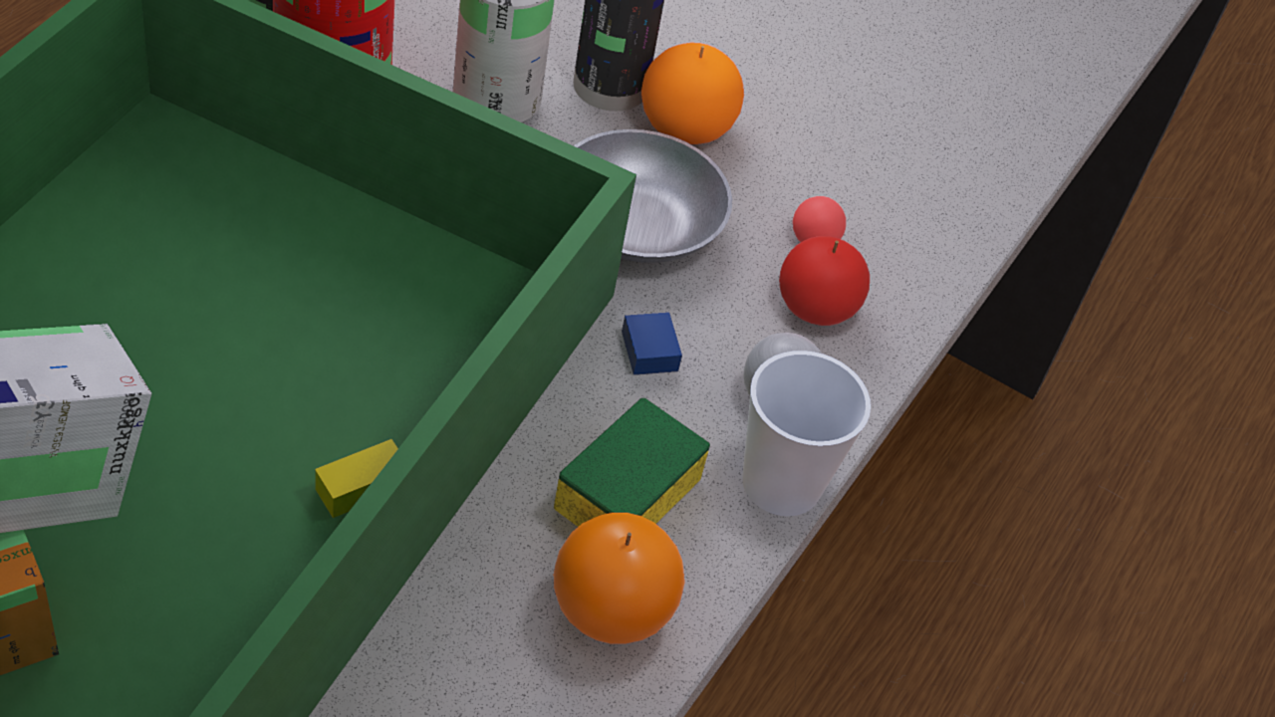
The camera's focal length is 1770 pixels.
Q1. Tell me the distance from the camera to the spot at pixel column 506, row 294. (Unit: m)
A1. 1.24

Q2. Depth to the ball at column 819, row 219, please. (Unit: m)
A2. 1.29

Q3. Can you tell me which is farther away, the sponge at column 633, row 467 or the spot at pixel column 134, row 137?
A3. spot at pixel column 134, row 137

